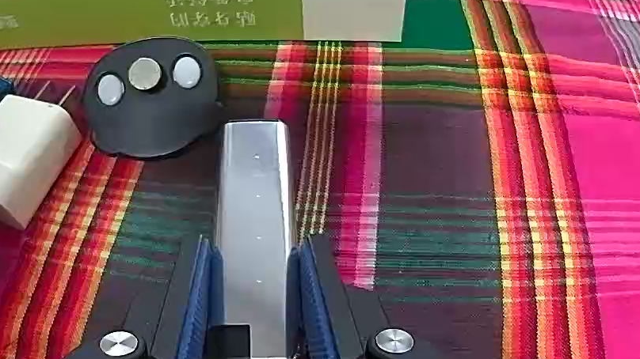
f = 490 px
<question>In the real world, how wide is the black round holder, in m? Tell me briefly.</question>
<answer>Around 0.045 meters across.</answer>
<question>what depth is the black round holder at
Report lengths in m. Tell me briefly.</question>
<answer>About 0.153 meters.</answer>
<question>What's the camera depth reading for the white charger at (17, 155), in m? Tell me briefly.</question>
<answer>Maybe 0.141 meters.</answer>
